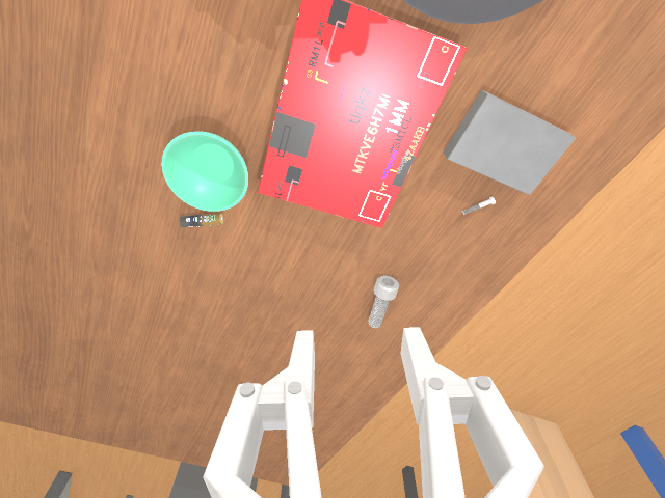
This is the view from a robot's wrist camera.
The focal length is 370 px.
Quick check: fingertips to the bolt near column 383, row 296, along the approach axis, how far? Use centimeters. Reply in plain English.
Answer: The approach-axis offset between the TCP and the bolt near column 383, row 296 is 27.2 centimetres.
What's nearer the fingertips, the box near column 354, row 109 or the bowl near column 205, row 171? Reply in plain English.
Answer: Of the box near column 354, row 109 and the bowl near column 205, row 171, the one closer to the gripper's fingertips is the box.
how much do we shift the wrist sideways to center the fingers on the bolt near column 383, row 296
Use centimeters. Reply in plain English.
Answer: The left/right gap between the gripper fingers and the bolt near column 383, row 296 measures 6.4 centimetres right.
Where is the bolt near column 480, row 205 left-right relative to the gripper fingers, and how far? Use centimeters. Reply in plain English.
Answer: I need to move sideways to line up with the bolt near column 480, row 205, and the move is 17.0 centimetres right.
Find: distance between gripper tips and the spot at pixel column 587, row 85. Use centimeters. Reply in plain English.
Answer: The distance separating the spot at pixel column 587, row 85 from the fingertips is 38.3 centimetres.
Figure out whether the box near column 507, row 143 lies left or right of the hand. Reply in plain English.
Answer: Relative to the end effector, the box near column 507, row 143 falls on the right.
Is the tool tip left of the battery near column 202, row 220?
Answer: no
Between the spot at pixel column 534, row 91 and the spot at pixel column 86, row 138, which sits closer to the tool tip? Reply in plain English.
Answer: Out of the spot at pixel column 534, row 91 and the spot at pixel column 86, row 138, the TCP is closer to the spot at pixel column 534, row 91.
